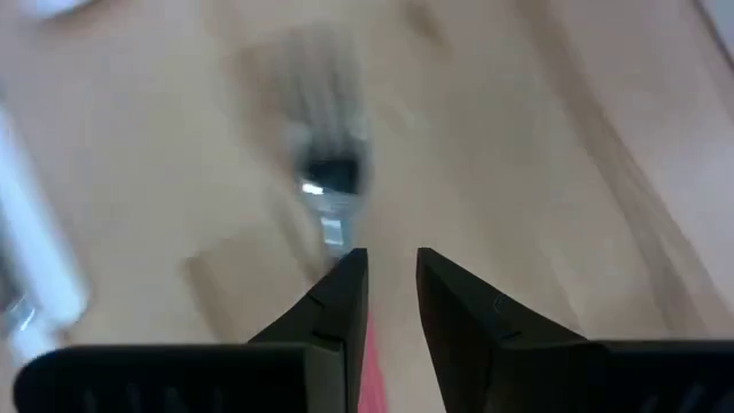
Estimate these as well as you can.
1. Suppose you drive the end effector forward by 20 mm. Would you still come up short of the red fork seen at [334, 195]? Reply YES or NO.
YES
2. What's the horizontal offset of the red fork seen at [334, 195] from the tool tip in this view in millimeters? No need to be exact. Use a full sentence.
Measured left/right from the fingertips, the red fork seen at [334, 195] sits 22 mm to the left.
